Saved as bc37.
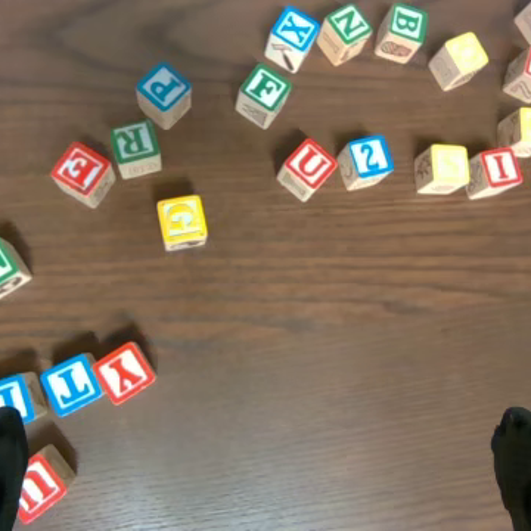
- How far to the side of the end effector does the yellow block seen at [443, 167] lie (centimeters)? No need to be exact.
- 14 centimetres to the right.
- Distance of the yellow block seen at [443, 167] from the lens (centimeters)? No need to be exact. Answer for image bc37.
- 37 centimetres.
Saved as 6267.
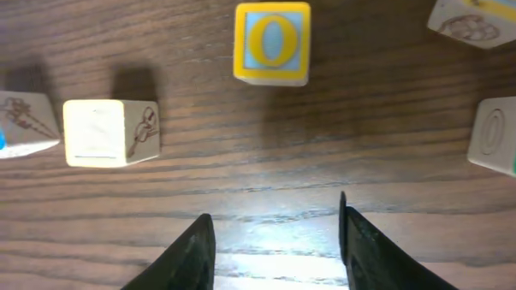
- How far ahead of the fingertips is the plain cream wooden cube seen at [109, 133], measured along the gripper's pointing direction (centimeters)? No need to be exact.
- 4 centimetres.
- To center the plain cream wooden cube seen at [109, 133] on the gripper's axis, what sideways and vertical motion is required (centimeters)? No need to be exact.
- 7 centimetres to the left, 2 centimetres up.
